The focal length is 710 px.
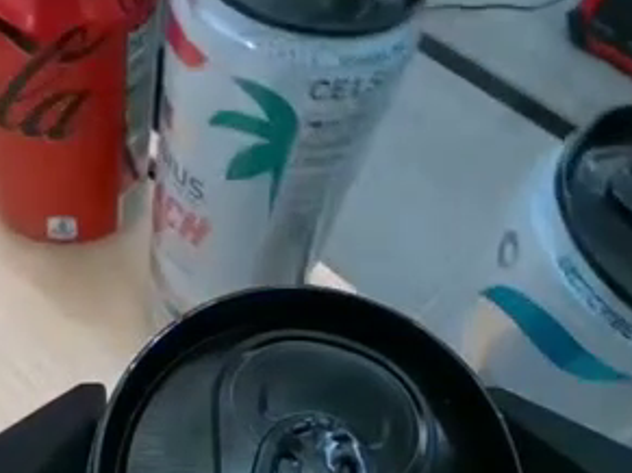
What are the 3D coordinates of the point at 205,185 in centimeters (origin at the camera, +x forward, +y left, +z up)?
(18.3, 2.9, 1.3)

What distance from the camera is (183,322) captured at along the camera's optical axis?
0.296 ft

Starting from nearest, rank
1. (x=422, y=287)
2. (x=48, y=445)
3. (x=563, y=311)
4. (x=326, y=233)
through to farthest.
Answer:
1. (x=48, y=445)
2. (x=563, y=311)
3. (x=326, y=233)
4. (x=422, y=287)

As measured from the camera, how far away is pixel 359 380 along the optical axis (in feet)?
0.305

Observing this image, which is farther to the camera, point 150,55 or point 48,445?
point 150,55

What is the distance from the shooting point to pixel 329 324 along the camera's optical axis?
0.097m

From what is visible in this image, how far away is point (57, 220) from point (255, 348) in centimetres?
18.7

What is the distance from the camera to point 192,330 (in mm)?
92

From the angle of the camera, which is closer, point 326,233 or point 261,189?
point 261,189

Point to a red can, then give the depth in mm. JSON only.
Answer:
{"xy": [44, 77], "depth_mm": 201}

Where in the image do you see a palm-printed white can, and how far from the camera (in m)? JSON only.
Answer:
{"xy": [272, 120], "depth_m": 0.159}

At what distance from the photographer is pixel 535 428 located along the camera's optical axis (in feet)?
0.300

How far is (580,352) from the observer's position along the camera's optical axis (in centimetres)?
13.3

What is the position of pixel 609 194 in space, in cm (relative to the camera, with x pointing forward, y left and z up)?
(13.8, -5.3, 0.7)

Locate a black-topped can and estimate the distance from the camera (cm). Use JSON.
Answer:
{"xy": [305, 467], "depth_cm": 8.3}

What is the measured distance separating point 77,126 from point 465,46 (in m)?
1.780

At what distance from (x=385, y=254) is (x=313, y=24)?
1322 mm

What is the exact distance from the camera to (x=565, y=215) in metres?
0.133

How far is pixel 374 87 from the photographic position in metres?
0.161

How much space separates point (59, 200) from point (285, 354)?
179 millimetres
